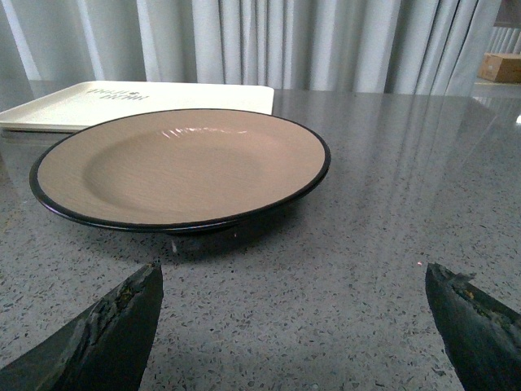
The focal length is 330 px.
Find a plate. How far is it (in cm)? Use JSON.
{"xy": [178, 162], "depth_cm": 30.3}
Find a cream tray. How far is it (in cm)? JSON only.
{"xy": [65, 106], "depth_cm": 54.4}
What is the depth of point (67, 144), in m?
0.26
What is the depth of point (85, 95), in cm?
60.7
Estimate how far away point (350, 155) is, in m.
0.38
